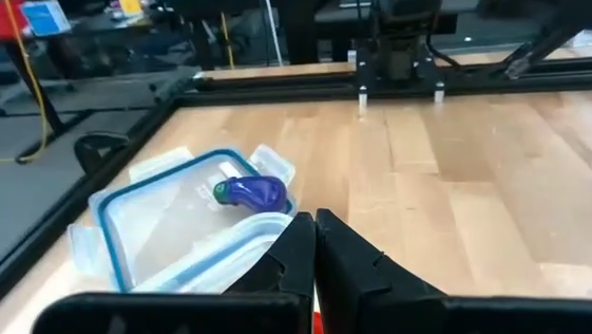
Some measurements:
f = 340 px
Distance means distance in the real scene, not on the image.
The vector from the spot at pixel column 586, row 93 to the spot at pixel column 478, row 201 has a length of 29.5 centimetres.
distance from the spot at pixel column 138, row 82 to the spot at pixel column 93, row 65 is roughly 59.6 centimetres
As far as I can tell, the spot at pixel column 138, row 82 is 320.2 centimetres from the camera.
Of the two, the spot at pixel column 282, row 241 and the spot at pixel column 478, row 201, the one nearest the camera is the spot at pixel column 282, row 241.
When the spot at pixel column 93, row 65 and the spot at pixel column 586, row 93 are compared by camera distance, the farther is the spot at pixel column 93, row 65.
